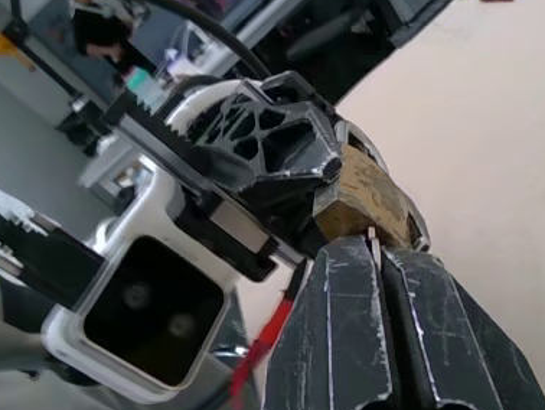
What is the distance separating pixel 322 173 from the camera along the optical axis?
13.0cm

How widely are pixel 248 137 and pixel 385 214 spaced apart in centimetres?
5.6

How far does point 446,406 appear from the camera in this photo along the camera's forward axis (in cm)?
5.8

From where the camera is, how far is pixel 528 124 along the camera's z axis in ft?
1.181

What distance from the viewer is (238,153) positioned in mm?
166

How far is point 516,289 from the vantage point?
10.66 inches

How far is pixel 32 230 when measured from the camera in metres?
0.182

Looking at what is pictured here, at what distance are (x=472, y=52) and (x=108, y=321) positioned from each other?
0.433 m

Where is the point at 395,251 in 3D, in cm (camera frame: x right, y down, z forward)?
(1.9, 0.7, 8.7)

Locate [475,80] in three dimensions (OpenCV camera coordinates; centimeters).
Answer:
(16.7, -10.3, 45.9)

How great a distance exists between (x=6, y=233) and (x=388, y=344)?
148 millimetres

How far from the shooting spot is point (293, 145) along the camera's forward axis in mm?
159

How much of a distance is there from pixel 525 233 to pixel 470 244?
0.035 meters

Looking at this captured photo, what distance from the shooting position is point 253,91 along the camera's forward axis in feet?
0.594

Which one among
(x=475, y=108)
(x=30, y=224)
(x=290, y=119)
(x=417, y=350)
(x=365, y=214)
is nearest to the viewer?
(x=417, y=350)

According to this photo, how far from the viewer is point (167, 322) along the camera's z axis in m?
0.192

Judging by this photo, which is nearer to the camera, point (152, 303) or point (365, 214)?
point (365, 214)

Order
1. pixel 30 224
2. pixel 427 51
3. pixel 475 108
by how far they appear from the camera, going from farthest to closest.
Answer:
pixel 427 51 > pixel 475 108 > pixel 30 224

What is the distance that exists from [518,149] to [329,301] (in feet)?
1.048

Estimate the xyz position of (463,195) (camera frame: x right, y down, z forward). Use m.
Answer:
(0.123, -0.006, 0.357)

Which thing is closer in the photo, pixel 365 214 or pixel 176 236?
pixel 365 214

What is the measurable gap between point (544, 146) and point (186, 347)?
9.92 inches

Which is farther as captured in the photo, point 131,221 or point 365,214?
point 131,221
